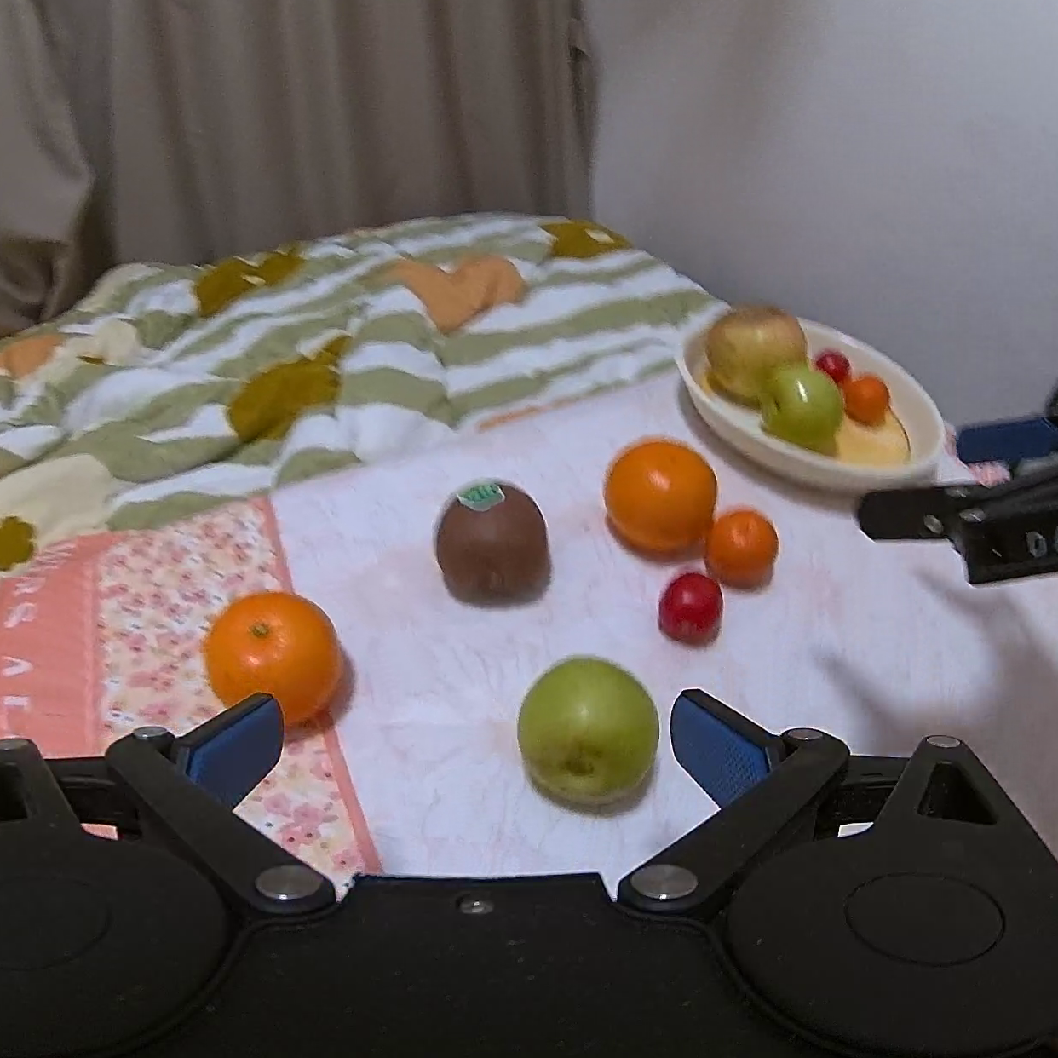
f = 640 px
Operator: Need depth of the red cherry tomato from the camera.
Robot: Its depth is about 26.8 centimeters.
Operator: How wide does the hand have to open to take the brown kiwi?
Robot: Something like 5.2 centimeters.
Operator: The brown kiwi vs the green apple, which is nearer the lens?
Robot: The green apple.
Operator: Depth estimate for the small mandarin, please.
Robot: 28.7 centimeters, roughly.
